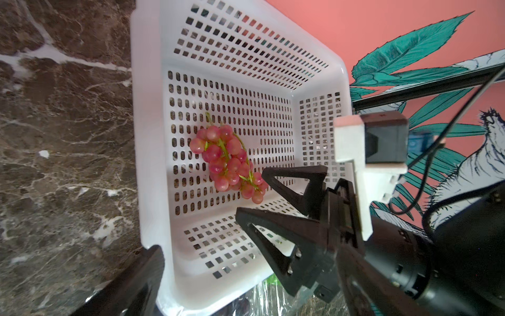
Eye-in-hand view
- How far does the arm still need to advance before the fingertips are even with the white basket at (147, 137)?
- 4.5 centimeters
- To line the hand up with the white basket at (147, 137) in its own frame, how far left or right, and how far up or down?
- left by 6.5 centimeters / up by 4.4 centimeters
